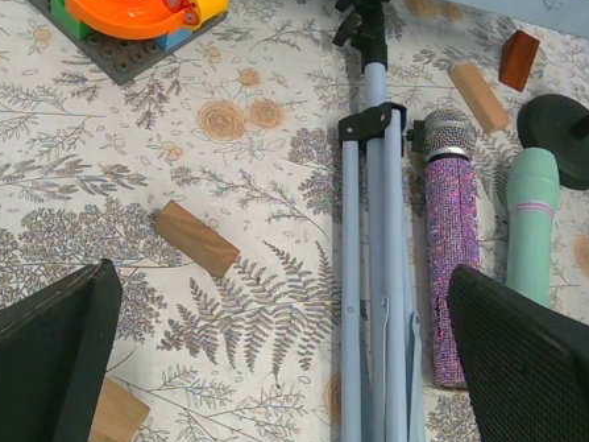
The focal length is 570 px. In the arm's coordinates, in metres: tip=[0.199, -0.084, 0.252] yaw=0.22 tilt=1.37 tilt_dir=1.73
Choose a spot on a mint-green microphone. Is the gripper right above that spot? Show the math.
Mint-green microphone: at (531, 182)
Going straight down, the gripper lands at: (162, 402)
Offset right in the image ≈ 0.296 m
Offset up in the image ≈ 0.193 m
Image right, in the arm's axes = (cos(yaw), sin(yaw)) = (cos(0.22), sin(0.22)) = (0.976, 0.218)
Image up, in the arm's axes = (-sin(yaw), cos(yaw)) = (-0.218, 0.976)
Move = offset right × image right + offset up × image up = 0.296 × (0.976, 0.218) + 0.193 × (-0.218, 0.976) = (0.247, 0.253) m
Target = tip + move = (0.199, -0.084) + (0.247, 0.253) = (0.446, 0.169) m
Length of the move = √(0.247² + 0.253²) = 0.354 m
Lined up (within 0.02 m)? 0.354 ≥ 0.02, so no
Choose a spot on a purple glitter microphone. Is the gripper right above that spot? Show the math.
Purple glitter microphone: at (451, 182)
Going straight down, the gripper lands at: (162, 402)
Offset right in the image ≈ 0.209 m
Offset up in the image ≈ 0.176 m
Image right, in the arm's axes = (cos(yaw), sin(yaw)) = (cos(0.22), sin(0.22)) = (0.976, 0.218)
Image up, in the arm's axes = (-sin(yaw), cos(yaw)) = (-0.218, 0.976)
Move = offset right × image right + offset up × image up = 0.209 × (0.976, 0.218) + 0.176 × (-0.218, 0.976) = (0.166, 0.217) m
Target = tip + move = (0.199, -0.084) + (0.166, 0.217) = (0.365, 0.133) m
Length of the move = √(0.166² + 0.217²) = 0.273 m
Lined up (within 0.02 m)? 0.273 ≥ 0.02, so no
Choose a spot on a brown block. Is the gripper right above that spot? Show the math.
Brown block: at (179, 226)
Going straight down, the gripper lands at: (162, 402)
Offset right in the image ≈ -0.004 m
Offset up in the image ≈ 0.110 m
Image right, in the arm's axes = (cos(yaw), sin(yaw)) = (cos(0.22), sin(0.22)) = (0.976, 0.218)
Image up, in the arm's axes = (-sin(yaw), cos(yaw)) = (-0.218, 0.976)
Move = offset right × image right + offset up × image up = -0.004 × (0.976, 0.218) + 0.110 × (-0.218, 0.976) = (-0.028, 0.106) m
Target = tip + move = (0.199, -0.084) + (-0.028, 0.106) = (0.171, 0.022) m
Length of the move = √((-0.028)² + 0.106²) = 0.110 m
Lined up (within 0.02 m)? 0.110 ≥ 0.02, so no
